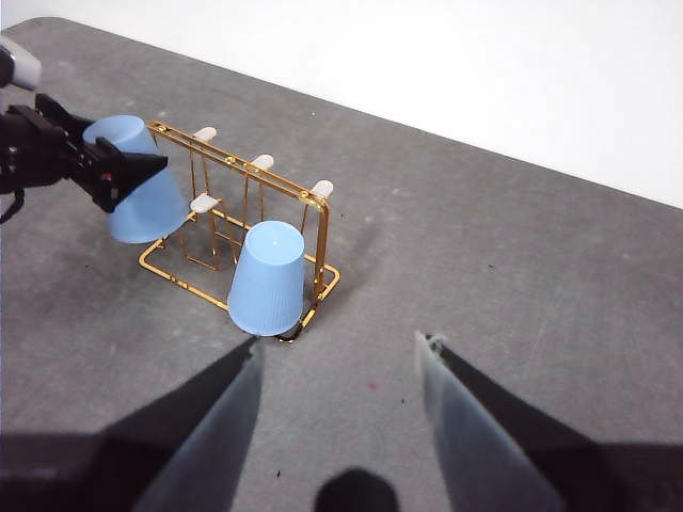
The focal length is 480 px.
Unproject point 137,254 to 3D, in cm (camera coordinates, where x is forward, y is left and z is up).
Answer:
(60.6, 26.7, 0.0)

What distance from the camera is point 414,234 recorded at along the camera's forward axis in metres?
0.697

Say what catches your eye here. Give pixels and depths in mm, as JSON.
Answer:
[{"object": "rack", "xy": [231, 161], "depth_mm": 490}]

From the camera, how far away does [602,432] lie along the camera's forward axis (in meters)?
0.524

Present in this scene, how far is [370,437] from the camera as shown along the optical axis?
0.490m

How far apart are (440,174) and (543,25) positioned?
261 millimetres

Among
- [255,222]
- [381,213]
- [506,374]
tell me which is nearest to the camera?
[506,374]

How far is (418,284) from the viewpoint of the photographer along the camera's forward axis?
634 mm

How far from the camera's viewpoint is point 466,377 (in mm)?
105

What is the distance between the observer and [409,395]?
527 mm

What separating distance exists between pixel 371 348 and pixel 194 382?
0.474 m

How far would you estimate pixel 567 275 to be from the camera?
2.221ft

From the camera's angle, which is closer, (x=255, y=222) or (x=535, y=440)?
(x=535, y=440)

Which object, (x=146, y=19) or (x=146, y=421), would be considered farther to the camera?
(x=146, y=19)

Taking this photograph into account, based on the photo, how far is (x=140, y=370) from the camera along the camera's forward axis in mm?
505

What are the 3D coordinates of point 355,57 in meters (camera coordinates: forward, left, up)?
(0.841, -0.010, 0.345)

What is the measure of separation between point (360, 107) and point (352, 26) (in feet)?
0.468

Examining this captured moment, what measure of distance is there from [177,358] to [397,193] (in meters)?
0.407
